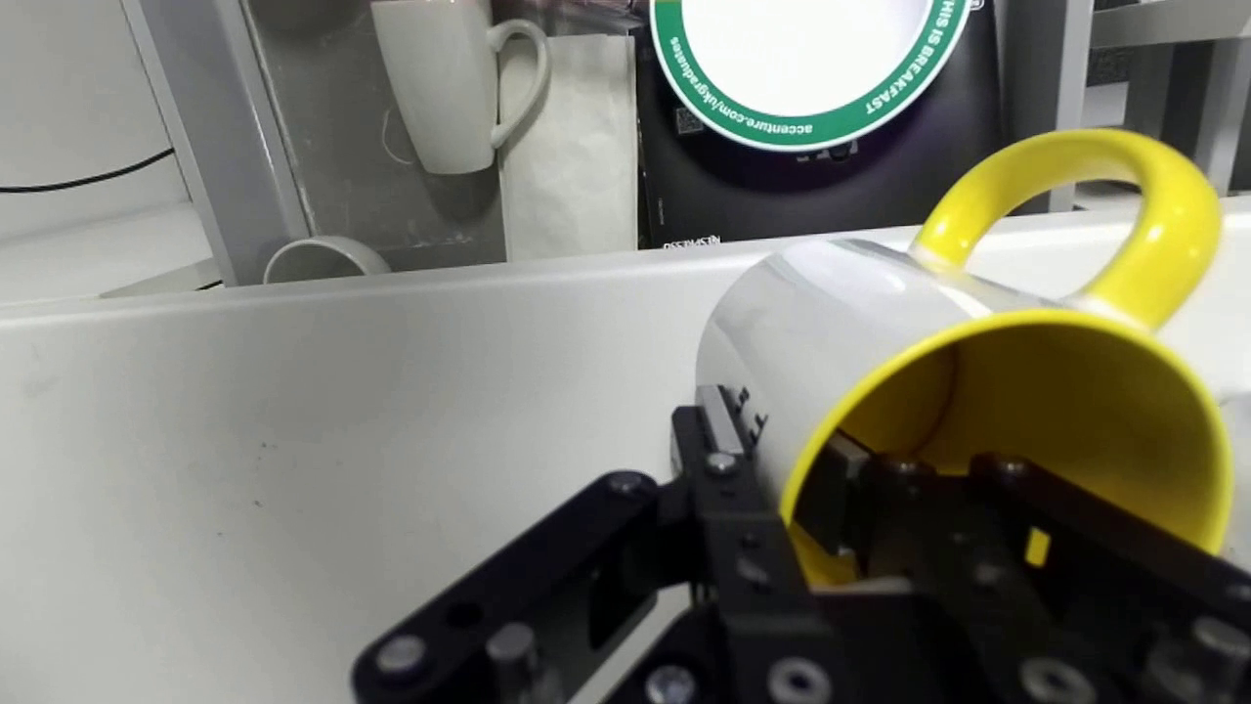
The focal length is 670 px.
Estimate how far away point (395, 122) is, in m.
0.482
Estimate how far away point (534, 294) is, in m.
0.296
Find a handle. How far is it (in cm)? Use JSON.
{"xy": [1140, 289], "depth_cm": 12.3}
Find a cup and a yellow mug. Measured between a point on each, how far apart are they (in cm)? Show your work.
Cup: at (441, 42), depth ~ 39.2 cm
Yellow mug: at (866, 343), depth ~ 12.3 cm
Offset in the image plane ~ 23.3 cm
Depth offset = 39.2 - 12.3 = 26.9 cm
Distance = sqrt(offset in the image plane**2 + depth offset**2) = sqrt(23.3**2 + 26.9**2) = 35.6 cm
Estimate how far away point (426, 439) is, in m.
0.336
